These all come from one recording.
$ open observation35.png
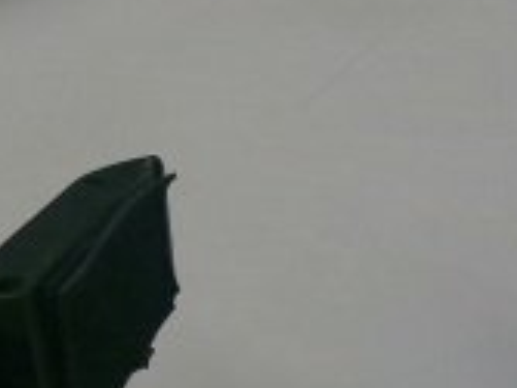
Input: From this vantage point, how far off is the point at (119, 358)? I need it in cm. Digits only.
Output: 8.3
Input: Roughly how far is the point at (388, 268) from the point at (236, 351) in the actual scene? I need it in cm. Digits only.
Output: 5.1
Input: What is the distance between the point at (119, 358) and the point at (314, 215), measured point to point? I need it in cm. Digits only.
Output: 15.0
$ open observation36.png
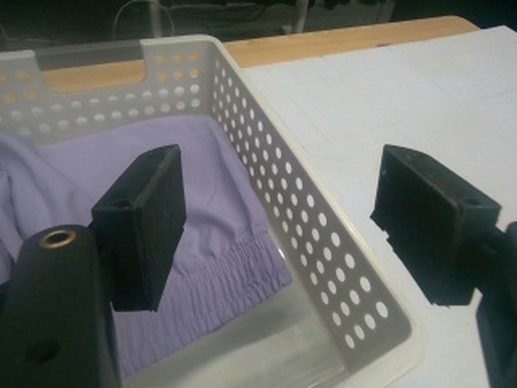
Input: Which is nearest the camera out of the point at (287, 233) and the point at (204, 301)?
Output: point at (204, 301)
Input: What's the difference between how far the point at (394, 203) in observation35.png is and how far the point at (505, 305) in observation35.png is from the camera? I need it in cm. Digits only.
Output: 4.6
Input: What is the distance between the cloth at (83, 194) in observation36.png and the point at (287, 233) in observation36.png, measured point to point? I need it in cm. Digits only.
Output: 13.8
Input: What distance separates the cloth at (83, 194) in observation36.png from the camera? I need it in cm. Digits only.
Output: 21.1
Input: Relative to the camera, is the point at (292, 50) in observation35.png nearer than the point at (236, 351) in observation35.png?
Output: Nope.
